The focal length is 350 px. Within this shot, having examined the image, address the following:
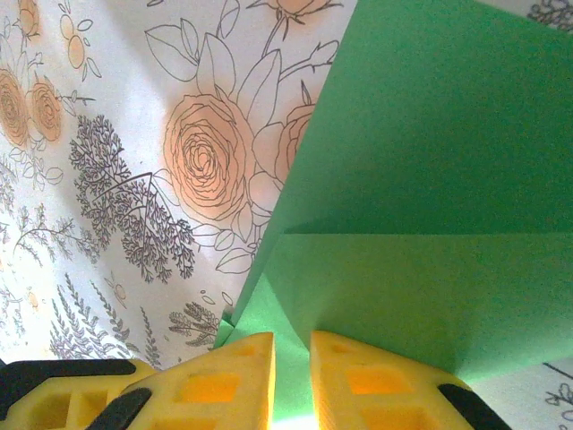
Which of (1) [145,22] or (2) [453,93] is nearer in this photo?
(2) [453,93]

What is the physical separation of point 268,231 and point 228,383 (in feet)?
0.127

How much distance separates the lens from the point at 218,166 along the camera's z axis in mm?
106

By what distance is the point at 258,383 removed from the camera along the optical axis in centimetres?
6.4

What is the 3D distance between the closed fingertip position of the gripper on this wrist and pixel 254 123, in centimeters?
6.1

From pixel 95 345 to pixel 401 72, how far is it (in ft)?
0.684

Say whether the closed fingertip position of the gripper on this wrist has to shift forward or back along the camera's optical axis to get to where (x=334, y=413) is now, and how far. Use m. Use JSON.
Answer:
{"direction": "back", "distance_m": 0.037}

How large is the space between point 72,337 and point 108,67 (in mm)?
170

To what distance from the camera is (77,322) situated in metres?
0.201

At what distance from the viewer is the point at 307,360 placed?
3.81 inches

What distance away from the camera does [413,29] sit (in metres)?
0.064

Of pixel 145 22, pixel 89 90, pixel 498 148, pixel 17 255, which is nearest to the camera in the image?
pixel 498 148

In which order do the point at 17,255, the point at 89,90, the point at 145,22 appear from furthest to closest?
1. the point at 17,255
2. the point at 89,90
3. the point at 145,22

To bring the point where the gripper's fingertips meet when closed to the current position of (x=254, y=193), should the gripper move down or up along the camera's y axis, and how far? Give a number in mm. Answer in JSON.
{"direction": "up", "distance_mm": 42}

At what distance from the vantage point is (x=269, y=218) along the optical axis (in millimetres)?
99

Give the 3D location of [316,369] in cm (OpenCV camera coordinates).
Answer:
(0.6, 3.4, 7.6)

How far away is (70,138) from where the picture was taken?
154 mm

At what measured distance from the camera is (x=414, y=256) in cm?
7.2

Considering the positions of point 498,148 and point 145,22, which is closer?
point 498,148

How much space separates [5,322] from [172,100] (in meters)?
0.304

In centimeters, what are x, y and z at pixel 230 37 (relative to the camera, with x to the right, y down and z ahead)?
(-1.5, -4.7, 9.2)

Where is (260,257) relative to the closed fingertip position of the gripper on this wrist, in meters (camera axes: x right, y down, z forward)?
(-0.009, -0.024, 0.005)

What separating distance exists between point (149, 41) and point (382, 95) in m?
0.081

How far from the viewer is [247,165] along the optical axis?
0.324 ft

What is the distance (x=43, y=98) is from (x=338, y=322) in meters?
0.166

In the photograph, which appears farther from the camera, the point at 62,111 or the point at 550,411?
the point at 62,111

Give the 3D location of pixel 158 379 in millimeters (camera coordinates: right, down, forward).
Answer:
(-25, 31, 66)
